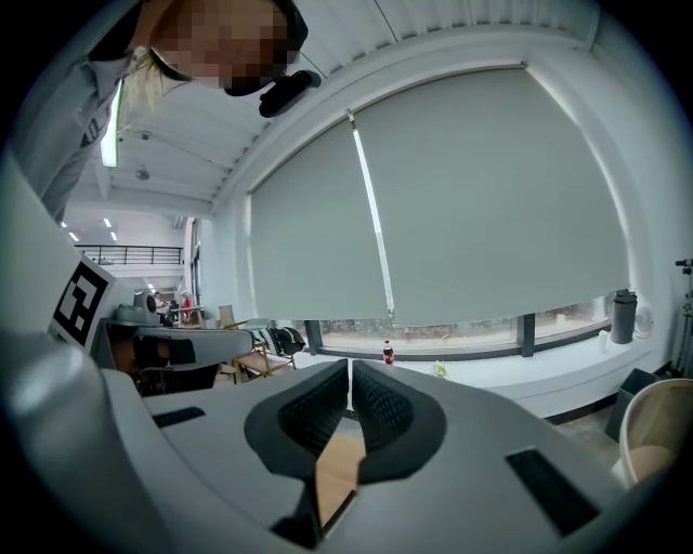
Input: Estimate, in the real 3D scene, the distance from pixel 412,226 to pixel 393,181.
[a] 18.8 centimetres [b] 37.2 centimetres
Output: b
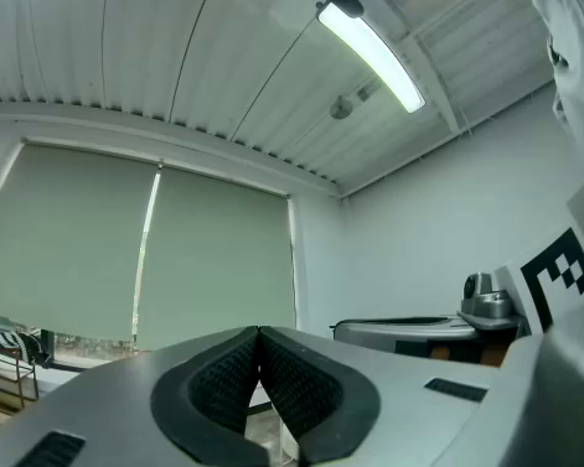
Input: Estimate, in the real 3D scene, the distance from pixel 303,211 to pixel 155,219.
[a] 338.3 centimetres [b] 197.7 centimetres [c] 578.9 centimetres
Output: b
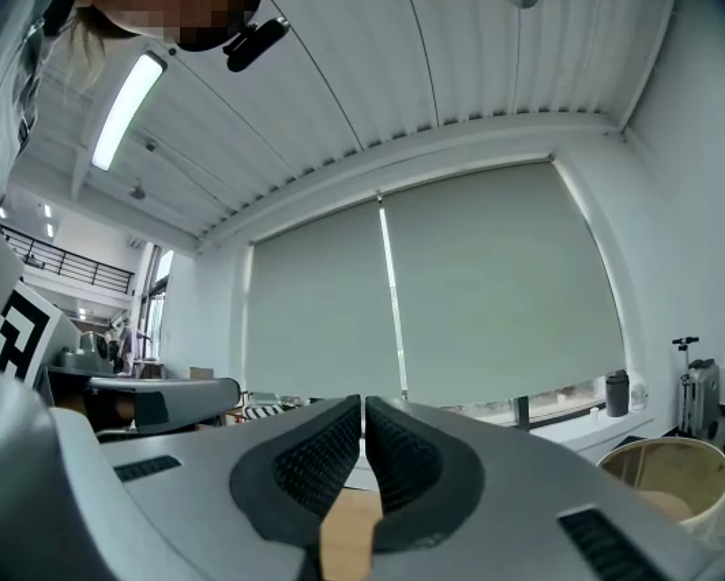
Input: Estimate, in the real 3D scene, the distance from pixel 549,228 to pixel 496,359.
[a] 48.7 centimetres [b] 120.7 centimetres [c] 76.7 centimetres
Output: b
